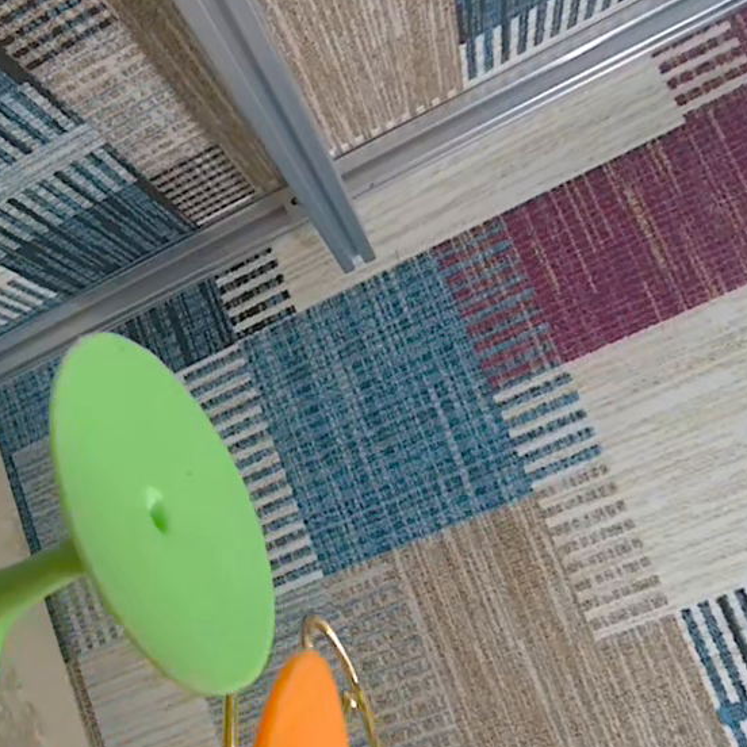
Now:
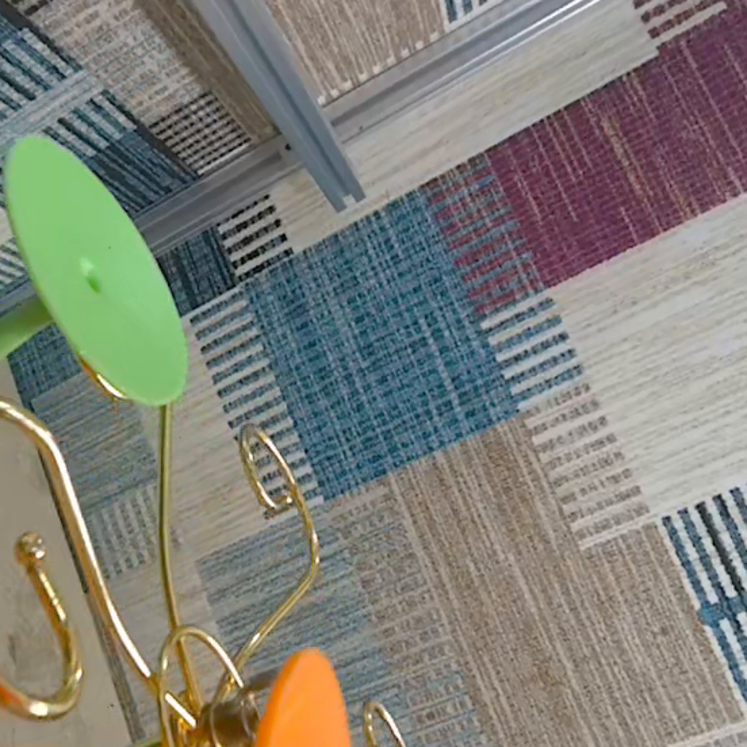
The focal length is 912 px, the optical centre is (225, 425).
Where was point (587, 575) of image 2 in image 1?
[602, 668]
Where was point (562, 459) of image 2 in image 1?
[577, 543]
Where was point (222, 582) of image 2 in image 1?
hidden
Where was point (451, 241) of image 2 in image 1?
[463, 308]
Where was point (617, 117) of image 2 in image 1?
[641, 186]
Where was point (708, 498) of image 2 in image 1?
[730, 592]
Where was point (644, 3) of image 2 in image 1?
[671, 68]
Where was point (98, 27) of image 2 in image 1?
[104, 82]
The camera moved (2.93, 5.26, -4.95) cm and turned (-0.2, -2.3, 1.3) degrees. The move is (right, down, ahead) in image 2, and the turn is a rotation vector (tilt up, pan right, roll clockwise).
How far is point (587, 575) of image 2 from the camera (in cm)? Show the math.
Same point in image 1: (602, 668)
Lens distortion: small, but non-square pixels can throw off triangulation
Depth ≈ 76.8 cm
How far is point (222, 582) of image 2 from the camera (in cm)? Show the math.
Same point in image 1: hidden, so can't triangulate
Depth ≈ 88.4 cm
